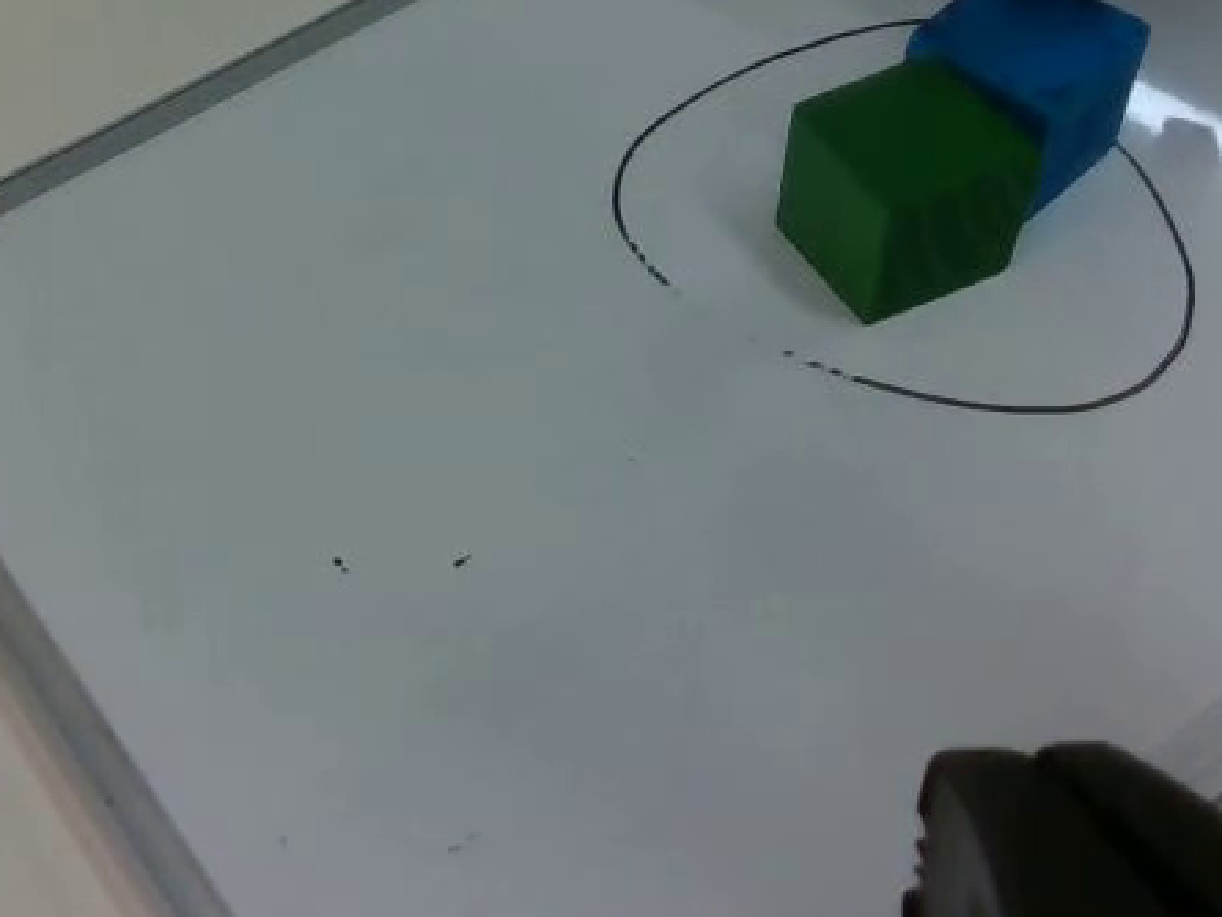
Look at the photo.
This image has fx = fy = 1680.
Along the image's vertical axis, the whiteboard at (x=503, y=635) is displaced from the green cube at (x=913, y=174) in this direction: down.
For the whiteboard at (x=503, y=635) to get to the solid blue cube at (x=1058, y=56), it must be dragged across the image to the right.
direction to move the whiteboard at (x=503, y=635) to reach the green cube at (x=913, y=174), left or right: right
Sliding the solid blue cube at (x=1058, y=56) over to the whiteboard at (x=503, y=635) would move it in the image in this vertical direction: down.
